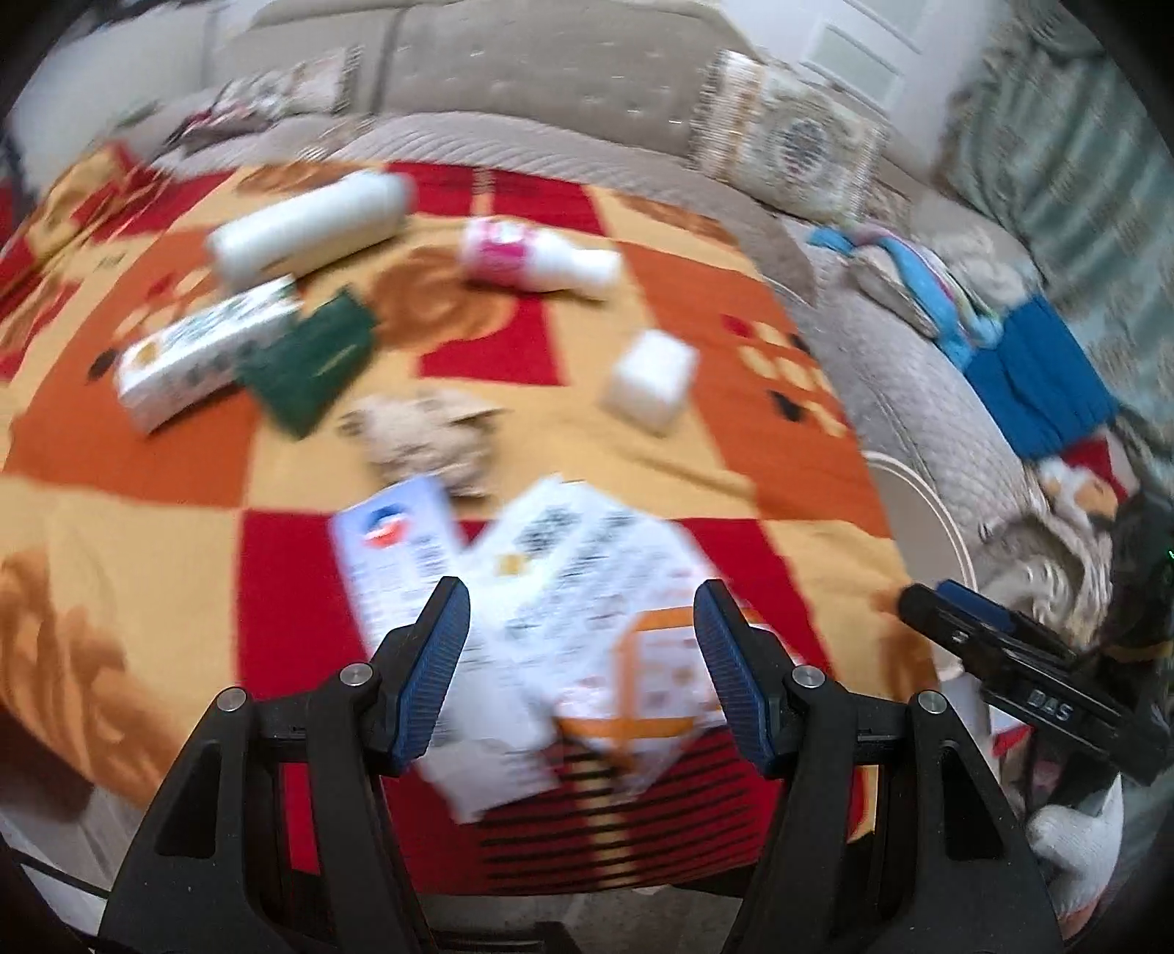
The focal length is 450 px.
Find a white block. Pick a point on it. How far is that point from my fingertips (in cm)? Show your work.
Where the fingertips would meet: at (580, 597), depth ~ 13.1 cm
White block: at (650, 382), depth ~ 23.9 cm
Ahead = object depth - fingertip depth = 23.9 - 13.1 = 10.8 cm
Right of the fingertips ~ 3.8 cm
Down from the fingertips ~ -8.7 cm
Total distance = sqrt(ahead**2 + right**2 + down**2) = sqrt(10.8**2 + 3.8**2 + (-8.7)**2) = 14.4 cm
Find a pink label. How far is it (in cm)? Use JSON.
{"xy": [499, 246], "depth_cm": 27.5}
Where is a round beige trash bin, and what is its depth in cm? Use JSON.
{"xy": [927, 534], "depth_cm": 44.8}
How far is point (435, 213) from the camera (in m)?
0.367
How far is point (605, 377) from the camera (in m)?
0.278
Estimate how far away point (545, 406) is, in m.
0.251
